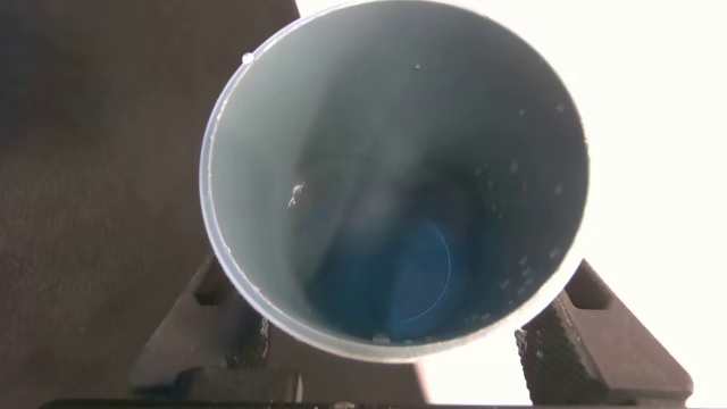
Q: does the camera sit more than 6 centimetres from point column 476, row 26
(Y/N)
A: Y
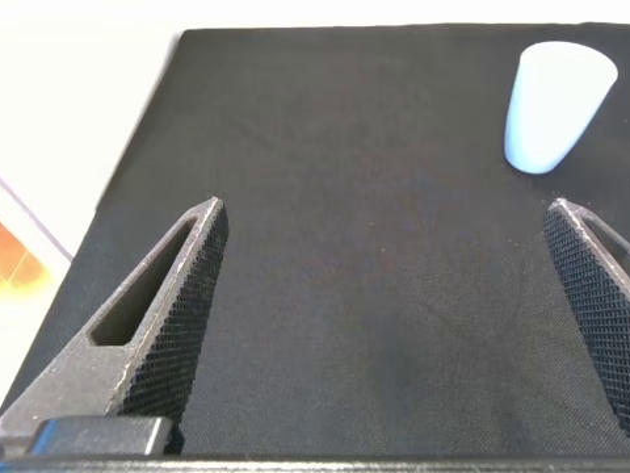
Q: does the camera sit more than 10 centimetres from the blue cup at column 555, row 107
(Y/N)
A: Y
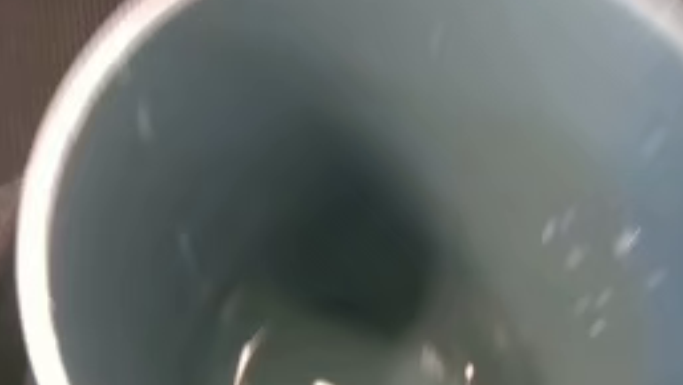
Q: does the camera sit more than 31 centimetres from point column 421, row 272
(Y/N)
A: N
